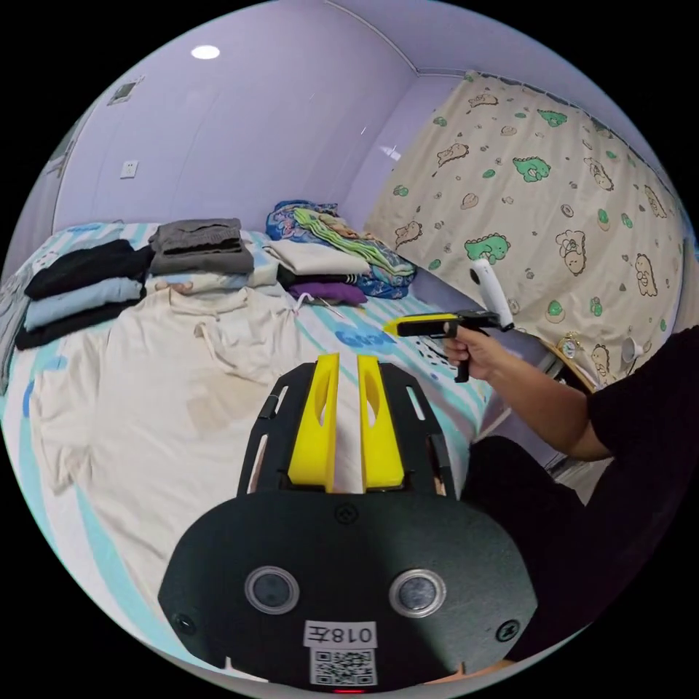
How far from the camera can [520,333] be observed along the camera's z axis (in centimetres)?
89.9

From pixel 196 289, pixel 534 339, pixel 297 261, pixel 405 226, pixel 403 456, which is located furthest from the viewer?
pixel 405 226

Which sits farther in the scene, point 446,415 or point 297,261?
point 297,261

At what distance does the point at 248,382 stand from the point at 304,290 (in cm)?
39.8

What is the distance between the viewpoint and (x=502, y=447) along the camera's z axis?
0.393 m

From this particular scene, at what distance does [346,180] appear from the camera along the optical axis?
1.333 metres

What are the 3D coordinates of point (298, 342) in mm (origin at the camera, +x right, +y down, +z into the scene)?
(-119, -30, 453)

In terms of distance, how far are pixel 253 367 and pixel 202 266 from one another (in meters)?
0.292

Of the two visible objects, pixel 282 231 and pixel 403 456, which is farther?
pixel 282 231

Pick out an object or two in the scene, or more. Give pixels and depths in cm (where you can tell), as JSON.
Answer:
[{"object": "curtain", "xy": [545, 183]}, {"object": "white short sleeve shirt", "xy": [182, 394], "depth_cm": 23.0}]

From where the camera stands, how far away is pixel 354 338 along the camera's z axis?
59.8cm

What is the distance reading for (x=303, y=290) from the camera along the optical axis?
2.023 feet

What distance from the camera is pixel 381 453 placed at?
0.227 feet

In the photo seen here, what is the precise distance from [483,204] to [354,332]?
1.045 m

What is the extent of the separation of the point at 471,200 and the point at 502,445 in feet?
3.950

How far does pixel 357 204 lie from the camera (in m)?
1.359

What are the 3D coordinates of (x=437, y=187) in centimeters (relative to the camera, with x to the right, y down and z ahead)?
(52.6, -102.3, 92.8)

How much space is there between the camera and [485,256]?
883mm
